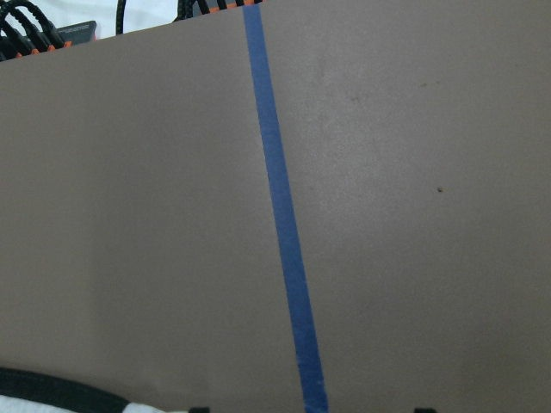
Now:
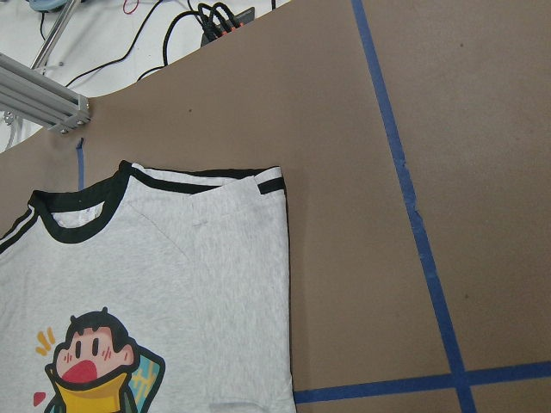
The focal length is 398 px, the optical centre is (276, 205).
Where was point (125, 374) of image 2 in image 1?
out of view
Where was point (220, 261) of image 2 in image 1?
out of view
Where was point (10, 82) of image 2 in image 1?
out of view
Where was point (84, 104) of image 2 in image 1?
out of view
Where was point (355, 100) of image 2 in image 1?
[240, 250]
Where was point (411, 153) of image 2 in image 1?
[338, 393]
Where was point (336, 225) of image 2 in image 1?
out of view
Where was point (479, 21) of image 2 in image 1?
[468, 151]
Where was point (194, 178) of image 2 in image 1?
out of view
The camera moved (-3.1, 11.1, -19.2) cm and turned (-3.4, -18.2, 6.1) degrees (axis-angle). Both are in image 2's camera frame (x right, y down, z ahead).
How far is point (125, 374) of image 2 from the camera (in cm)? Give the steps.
In image 1: out of view, so can't triangulate
Estimated depth ~ 42.9 cm
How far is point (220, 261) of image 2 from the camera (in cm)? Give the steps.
In image 1: out of view, so can't triangulate
Estimated depth ~ 40.9 cm
